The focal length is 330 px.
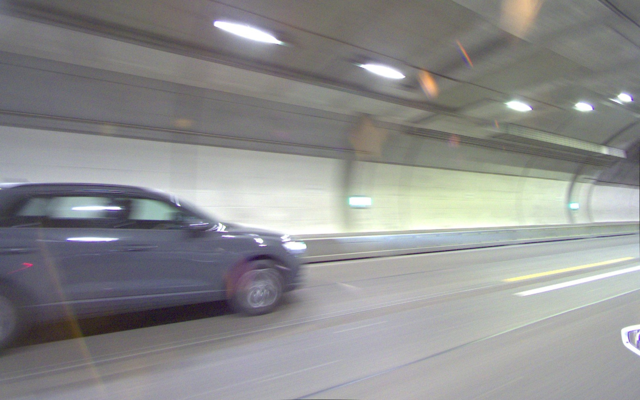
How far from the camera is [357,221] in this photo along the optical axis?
14123mm

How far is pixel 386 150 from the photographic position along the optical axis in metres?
14.4

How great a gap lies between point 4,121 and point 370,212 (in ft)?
40.0

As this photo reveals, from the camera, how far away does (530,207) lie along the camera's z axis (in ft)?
70.3

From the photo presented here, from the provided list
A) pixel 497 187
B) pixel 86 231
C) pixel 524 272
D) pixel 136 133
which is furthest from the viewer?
pixel 497 187

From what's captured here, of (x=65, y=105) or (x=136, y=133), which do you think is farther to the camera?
(x=136, y=133)

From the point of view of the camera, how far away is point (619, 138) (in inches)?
885

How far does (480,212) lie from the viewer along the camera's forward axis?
18.7 metres

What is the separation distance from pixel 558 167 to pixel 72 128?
2630cm

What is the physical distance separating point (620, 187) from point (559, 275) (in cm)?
3150

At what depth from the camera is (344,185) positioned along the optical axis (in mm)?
13931

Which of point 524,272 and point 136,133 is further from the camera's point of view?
point 136,133

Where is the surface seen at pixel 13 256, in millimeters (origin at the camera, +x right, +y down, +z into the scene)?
(-2771, 469, 2947)

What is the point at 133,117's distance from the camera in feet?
31.0

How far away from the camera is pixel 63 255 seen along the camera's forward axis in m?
3.15

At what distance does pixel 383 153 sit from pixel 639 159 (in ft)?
90.7

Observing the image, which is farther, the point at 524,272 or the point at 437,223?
the point at 437,223

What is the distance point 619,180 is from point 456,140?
77.5ft

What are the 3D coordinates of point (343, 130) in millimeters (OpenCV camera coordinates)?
(839, -2711, 12897)

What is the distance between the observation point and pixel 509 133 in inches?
652

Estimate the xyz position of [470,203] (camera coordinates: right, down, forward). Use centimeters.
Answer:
(828, 5, 1834)

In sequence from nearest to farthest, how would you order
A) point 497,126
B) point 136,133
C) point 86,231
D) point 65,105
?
point 86,231
point 65,105
point 136,133
point 497,126

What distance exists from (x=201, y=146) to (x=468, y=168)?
13843mm
